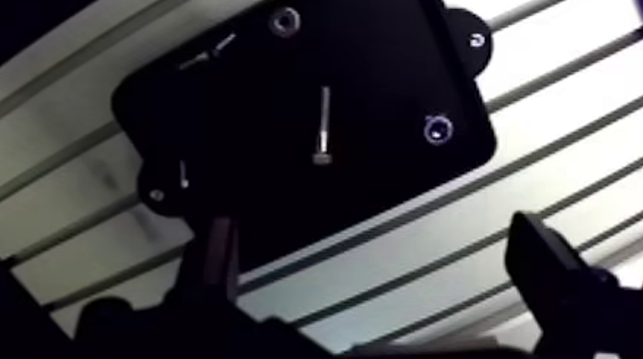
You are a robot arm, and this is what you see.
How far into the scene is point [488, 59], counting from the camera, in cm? 32.8 cm
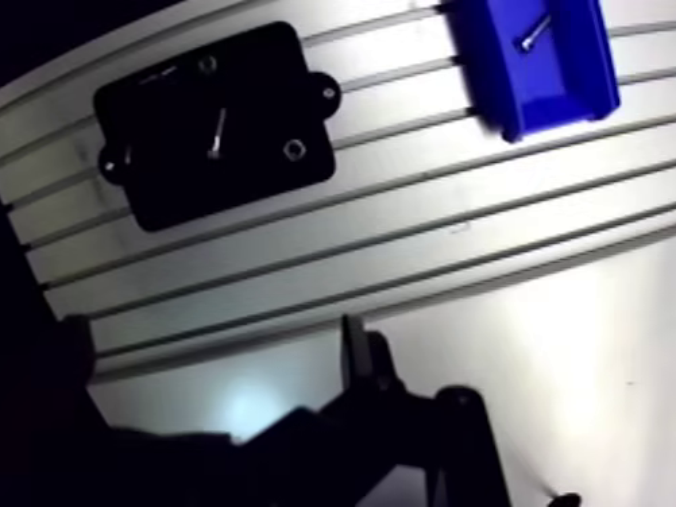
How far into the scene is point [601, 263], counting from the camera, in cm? 51.3 cm
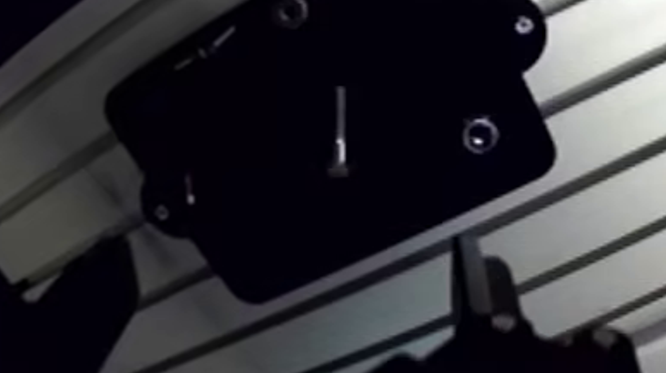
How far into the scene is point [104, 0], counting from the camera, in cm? 33.1 cm
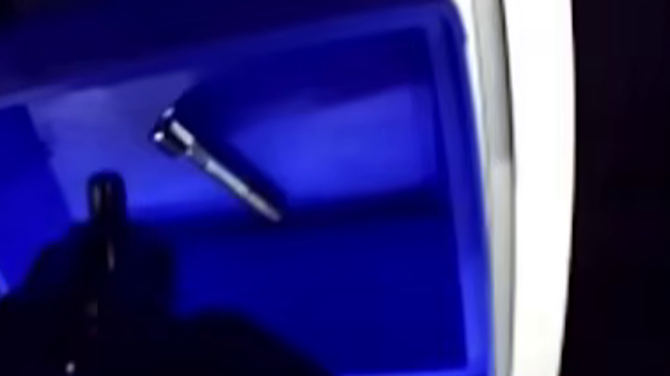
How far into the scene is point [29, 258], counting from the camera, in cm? 22.1 cm
